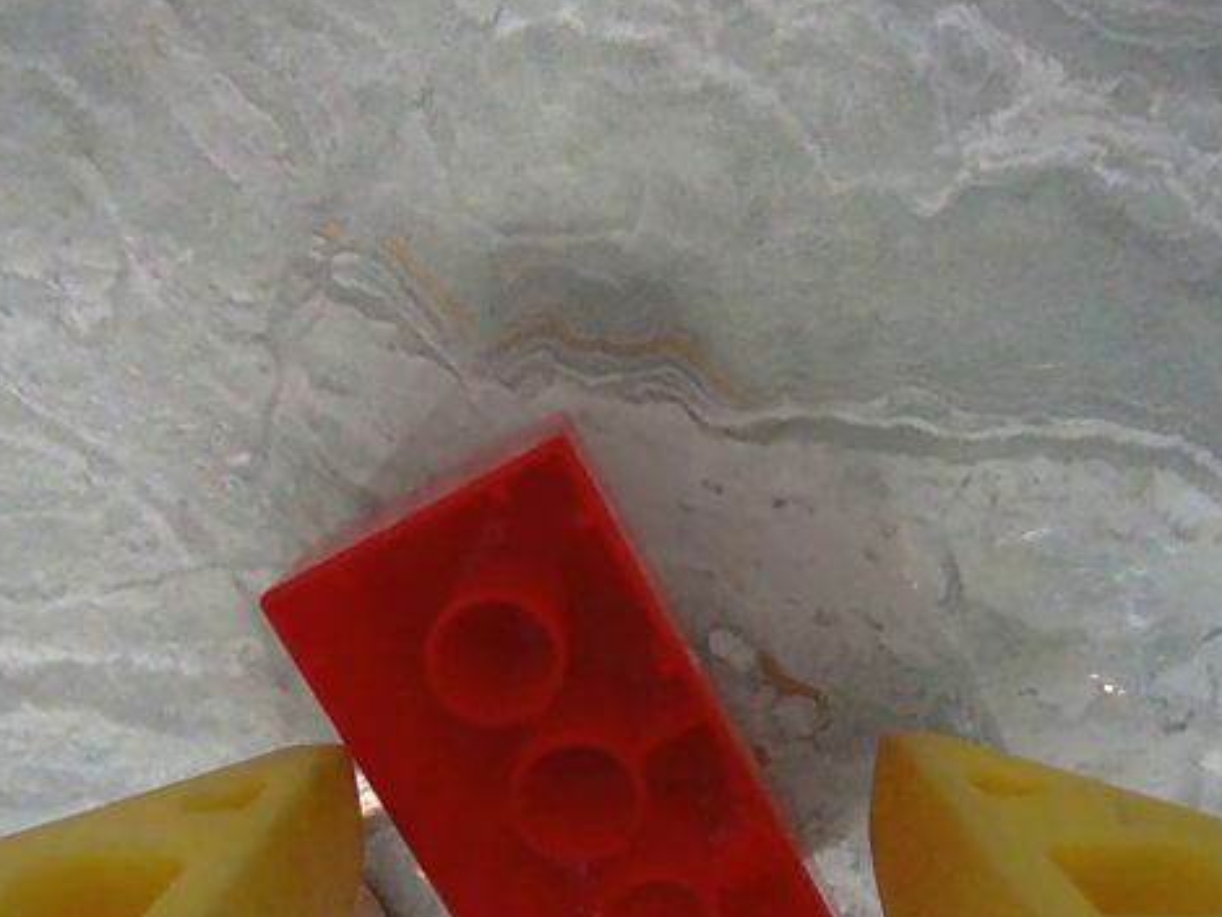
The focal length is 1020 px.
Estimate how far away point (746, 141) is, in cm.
11.0
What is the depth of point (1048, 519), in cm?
11.6
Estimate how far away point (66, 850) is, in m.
0.071
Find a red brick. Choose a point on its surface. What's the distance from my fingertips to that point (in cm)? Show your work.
Where the fingertips would meet: at (619, 790), depth ~ 9.3 cm
Red brick: at (556, 746), depth ~ 9.5 cm
Forward = object depth - fingertip depth = 9.5 - 9.3 = 0.2 cm
Right of the fingertips ~ -0.6 cm
Down from the fingertips ~ -0.4 cm
Straight-line distance = sqrt(forward**2 + right**2 + down**2) = sqrt(0.2**2 + (-0.6)**2 + (-0.4)**2) = 0.7 cm
